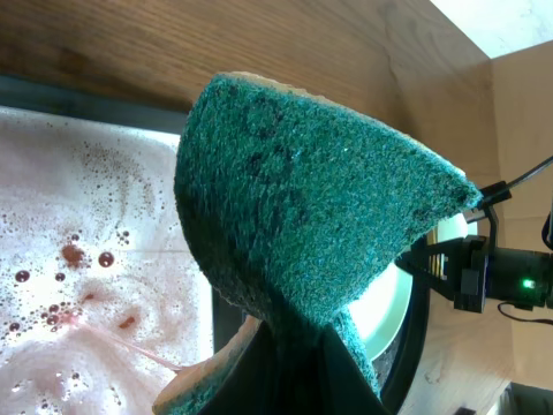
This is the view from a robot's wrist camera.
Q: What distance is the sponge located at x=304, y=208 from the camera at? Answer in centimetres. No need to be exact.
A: It's about 8 centimetres away.
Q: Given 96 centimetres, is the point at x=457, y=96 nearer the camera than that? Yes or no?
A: yes
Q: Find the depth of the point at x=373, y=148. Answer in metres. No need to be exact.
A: It's 0.08 metres away.
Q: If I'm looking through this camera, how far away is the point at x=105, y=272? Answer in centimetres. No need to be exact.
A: 23 centimetres, roughly.
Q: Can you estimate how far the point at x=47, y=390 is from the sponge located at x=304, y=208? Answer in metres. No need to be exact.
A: 0.21 metres
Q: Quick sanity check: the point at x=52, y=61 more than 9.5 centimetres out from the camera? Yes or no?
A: yes
